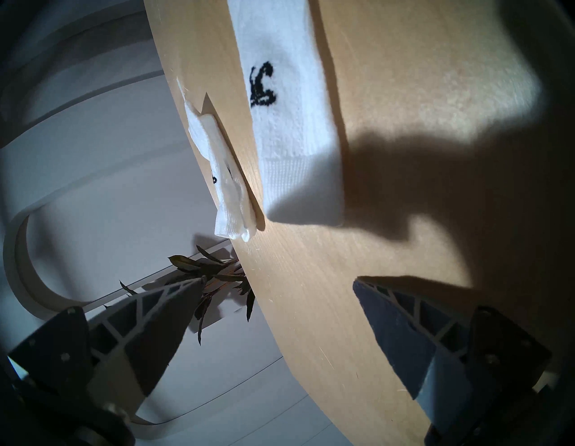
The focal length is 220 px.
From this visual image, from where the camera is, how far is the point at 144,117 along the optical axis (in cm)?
131.0

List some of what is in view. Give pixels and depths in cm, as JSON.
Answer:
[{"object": "folded sock", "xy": [224, 174], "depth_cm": 20.8}, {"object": "flat sock", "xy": [292, 124], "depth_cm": 9.7}]

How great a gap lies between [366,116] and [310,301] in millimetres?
169

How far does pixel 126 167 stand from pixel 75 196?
1.397 ft

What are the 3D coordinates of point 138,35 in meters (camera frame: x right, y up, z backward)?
(-1.139, 1.466, -1.357)

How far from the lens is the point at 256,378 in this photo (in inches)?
73.77

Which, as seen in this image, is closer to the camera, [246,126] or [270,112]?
[270,112]

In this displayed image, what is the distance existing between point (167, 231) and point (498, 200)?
70.63 inches

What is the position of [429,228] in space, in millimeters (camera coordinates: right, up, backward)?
(52, -2, -73)

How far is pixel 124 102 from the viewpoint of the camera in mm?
1242

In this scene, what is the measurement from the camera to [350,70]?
0.239 ft

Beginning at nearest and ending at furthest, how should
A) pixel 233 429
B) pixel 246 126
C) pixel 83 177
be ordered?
1. pixel 246 126
2. pixel 83 177
3. pixel 233 429

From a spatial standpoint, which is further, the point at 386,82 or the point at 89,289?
the point at 89,289

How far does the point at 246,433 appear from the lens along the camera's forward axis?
1.702m

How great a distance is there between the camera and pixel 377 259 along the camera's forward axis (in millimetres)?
102

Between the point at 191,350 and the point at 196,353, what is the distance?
6.0cm

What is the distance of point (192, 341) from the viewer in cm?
166.4

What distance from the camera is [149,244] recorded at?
153.7 centimetres
